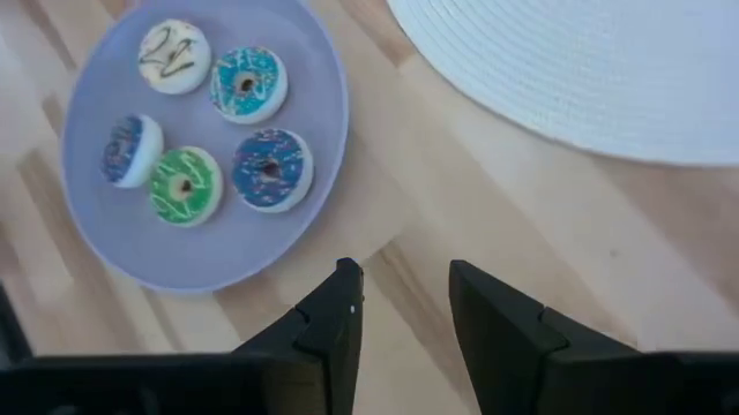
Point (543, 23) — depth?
Around 20.6 cm
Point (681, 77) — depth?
Around 18.7 cm
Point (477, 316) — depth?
Around 8.5 cm
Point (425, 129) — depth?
Around 21.5 cm
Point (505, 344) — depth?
Around 7.2 cm
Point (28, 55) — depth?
Around 29.7 cm
